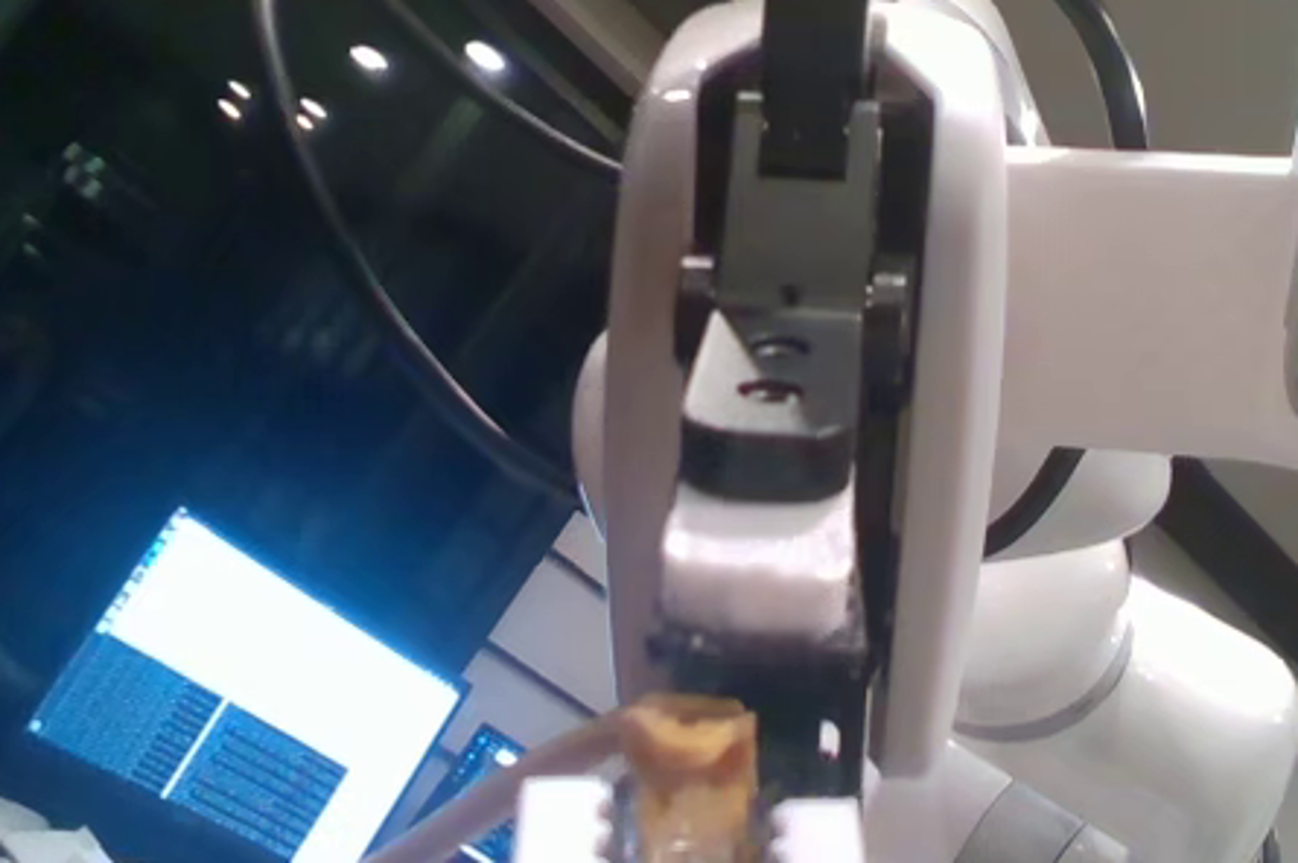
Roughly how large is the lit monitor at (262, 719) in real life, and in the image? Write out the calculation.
Real size ≈ 42.1 cm
Endpoints: (103, 619), (394, 802)
Size in pixels = sqrt((394 - 103)^2 + (802 - 619)^2) = 344 px
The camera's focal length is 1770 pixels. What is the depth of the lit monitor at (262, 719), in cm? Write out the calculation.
Depth = focal length * real size / size in pixels = 1770 * 42.1 / 344 = 216.6 cm
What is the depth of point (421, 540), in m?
2.494
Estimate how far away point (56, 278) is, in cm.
236.6
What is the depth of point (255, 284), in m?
2.453
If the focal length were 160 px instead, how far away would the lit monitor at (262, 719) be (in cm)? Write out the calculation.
Depth = focal length * real size / size in pixels = 160 * 42.1 / 344 = 19.6 cm
